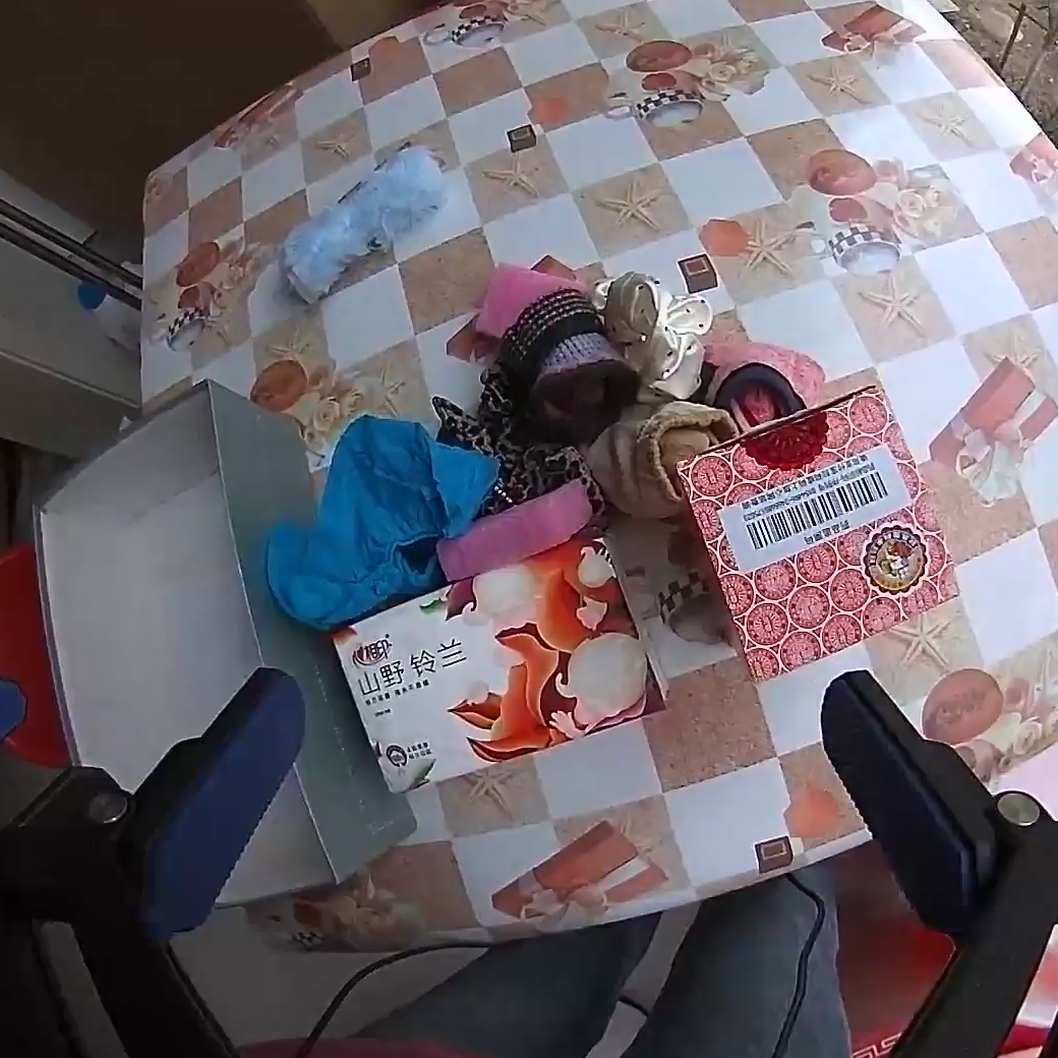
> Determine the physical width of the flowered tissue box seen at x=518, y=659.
roughly 8.9 centimeters
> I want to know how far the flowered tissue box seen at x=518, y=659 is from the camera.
roughly 28.6 centimeters
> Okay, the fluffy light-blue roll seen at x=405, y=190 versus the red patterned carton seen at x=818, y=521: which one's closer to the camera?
the red patterned carton
